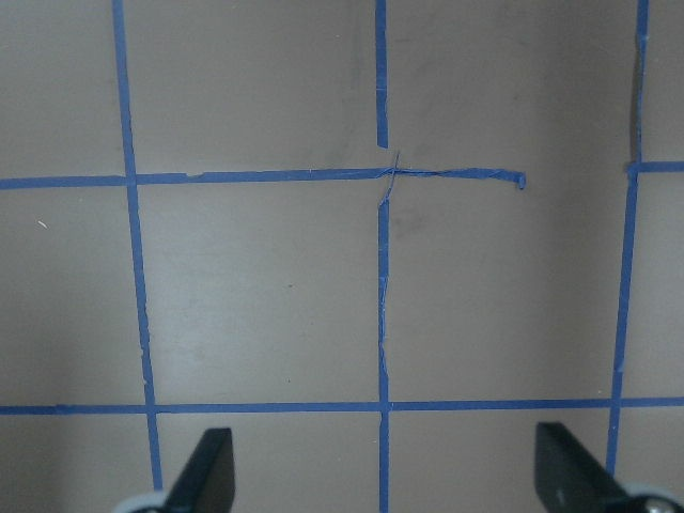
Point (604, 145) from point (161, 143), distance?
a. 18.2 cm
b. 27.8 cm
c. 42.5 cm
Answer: c. 42.5 cm
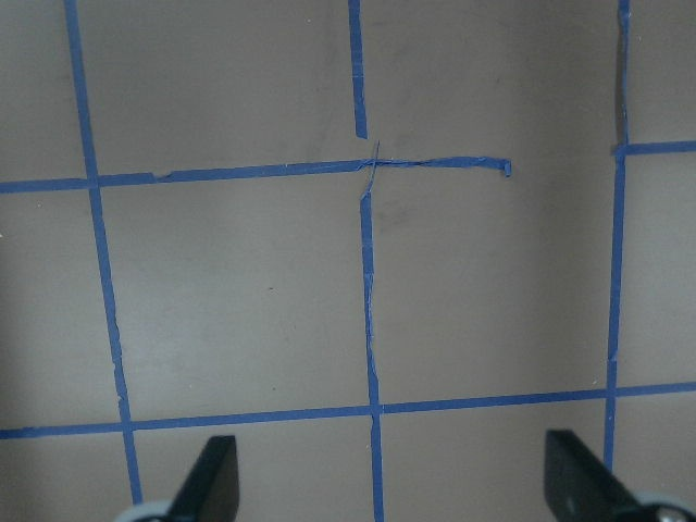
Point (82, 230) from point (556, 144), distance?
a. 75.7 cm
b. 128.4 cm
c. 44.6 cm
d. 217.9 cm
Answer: c. 44.6 cm
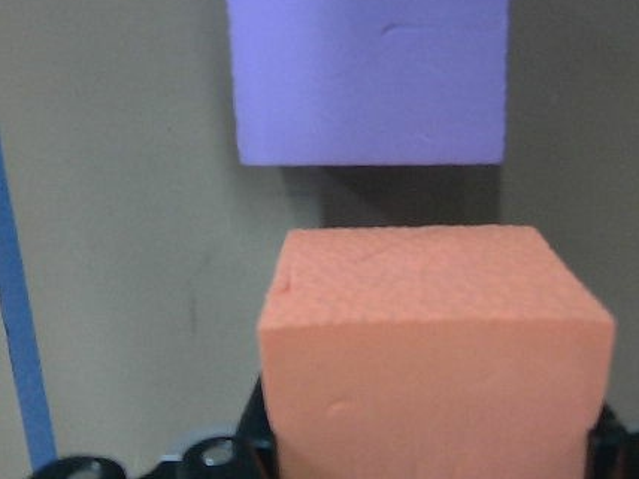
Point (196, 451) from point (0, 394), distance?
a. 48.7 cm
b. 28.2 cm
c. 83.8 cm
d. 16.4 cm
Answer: d. 16.4 cm
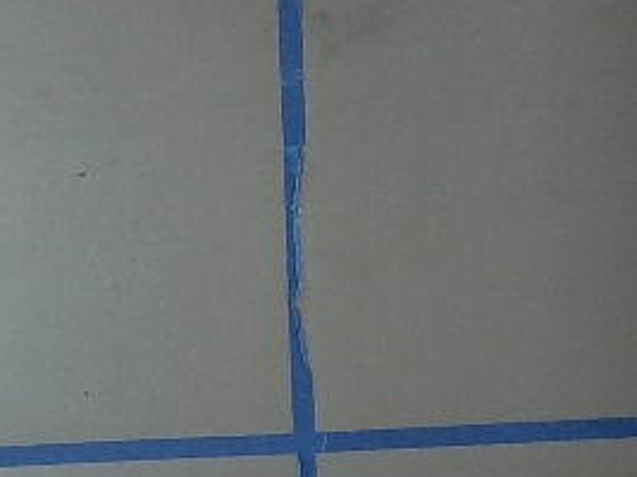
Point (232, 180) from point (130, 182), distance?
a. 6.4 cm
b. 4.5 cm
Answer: b. 4.5 cm
